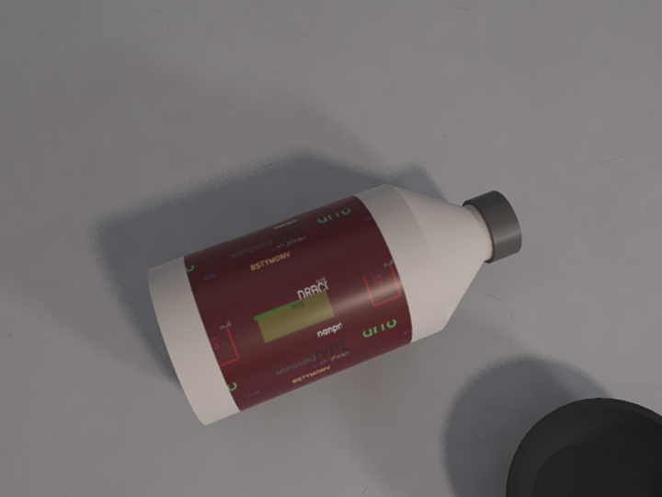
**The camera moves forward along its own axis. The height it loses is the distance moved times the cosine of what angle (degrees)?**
22

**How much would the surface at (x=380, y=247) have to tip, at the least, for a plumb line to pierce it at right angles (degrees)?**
3

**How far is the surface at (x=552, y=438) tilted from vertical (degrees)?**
42

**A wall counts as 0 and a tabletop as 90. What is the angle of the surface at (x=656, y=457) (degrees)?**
40

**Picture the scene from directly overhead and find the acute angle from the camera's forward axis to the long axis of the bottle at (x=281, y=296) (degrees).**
68

